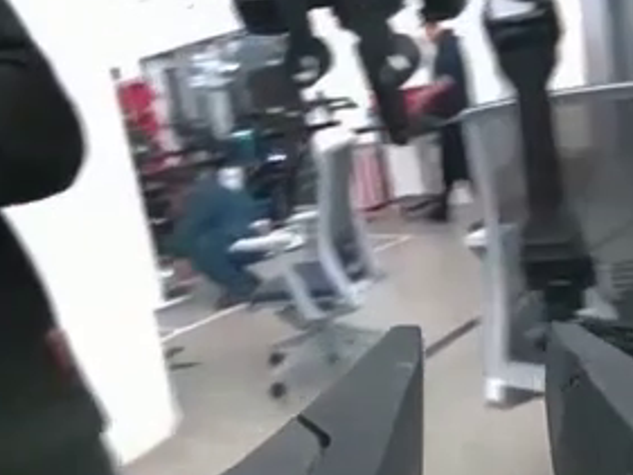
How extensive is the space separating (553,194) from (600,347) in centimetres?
79.6

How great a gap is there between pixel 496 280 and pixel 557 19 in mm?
928

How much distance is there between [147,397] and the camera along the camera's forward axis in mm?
2874

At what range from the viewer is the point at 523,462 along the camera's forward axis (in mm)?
2174

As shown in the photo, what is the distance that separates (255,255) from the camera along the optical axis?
3.10 metres

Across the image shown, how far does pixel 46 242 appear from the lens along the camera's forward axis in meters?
2.60

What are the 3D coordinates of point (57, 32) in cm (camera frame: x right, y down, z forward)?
(-88.3, -71.3, 266.4)

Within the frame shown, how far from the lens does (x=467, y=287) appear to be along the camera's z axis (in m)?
4.08

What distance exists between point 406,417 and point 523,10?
2.625 ft

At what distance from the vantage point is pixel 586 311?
87.4 centimetres

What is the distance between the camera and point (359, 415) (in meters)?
0.07

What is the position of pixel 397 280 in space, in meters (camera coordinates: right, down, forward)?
(0.515, 0.263, 4.486)

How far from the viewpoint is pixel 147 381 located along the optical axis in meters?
2.89

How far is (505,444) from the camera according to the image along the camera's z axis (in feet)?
7.62

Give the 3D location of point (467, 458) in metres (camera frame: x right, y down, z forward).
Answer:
(0.487, 0.705, 2.289)
